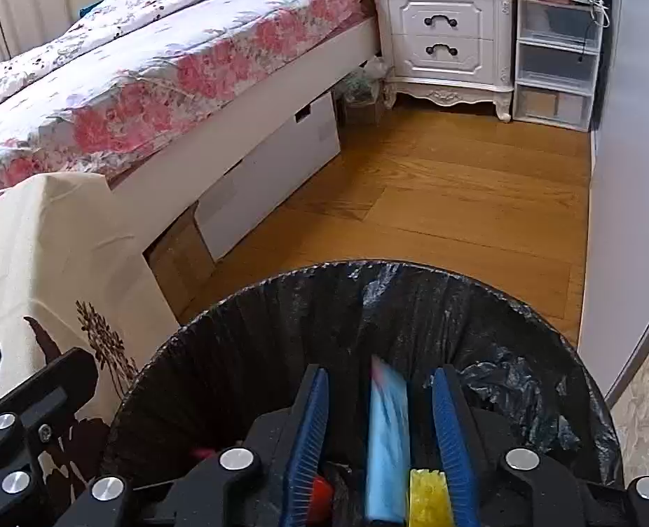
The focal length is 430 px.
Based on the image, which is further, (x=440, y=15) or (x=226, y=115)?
(x=440, y=15)

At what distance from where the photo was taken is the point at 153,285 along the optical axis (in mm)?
514

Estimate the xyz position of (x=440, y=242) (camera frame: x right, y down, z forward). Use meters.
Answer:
(0.306, -0.057, 1.115)

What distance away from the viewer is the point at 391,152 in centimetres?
147.8

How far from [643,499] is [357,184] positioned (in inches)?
53.15

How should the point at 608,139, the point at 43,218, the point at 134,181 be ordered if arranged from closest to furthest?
the point at 43,218
the point at 134,181
the point at 608,139

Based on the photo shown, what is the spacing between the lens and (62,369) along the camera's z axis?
121 millimetres

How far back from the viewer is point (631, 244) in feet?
1.647

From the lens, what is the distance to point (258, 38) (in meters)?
1.027

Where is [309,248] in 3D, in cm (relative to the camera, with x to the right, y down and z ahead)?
(-4.1, -4.1, 118.4)

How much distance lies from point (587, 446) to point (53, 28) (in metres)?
3.522

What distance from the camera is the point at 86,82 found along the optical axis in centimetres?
75.6

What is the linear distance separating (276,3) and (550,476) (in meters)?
1.315

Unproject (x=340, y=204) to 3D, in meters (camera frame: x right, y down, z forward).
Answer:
(0.048, -0.177, 1.301)

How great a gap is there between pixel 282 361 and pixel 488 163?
1.270 metres

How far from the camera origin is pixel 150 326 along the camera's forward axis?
1.591 ft

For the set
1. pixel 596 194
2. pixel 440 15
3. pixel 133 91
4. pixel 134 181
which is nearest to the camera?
pixel 133 91

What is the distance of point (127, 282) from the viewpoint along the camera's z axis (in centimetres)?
46.2

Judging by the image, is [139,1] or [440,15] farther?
[139,1]

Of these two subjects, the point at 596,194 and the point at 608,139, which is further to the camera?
the point at 596,194

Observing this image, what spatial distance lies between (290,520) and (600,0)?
69.09 inches

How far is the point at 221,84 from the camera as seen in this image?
96.7 cm

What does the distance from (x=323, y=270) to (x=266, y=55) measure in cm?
98.4
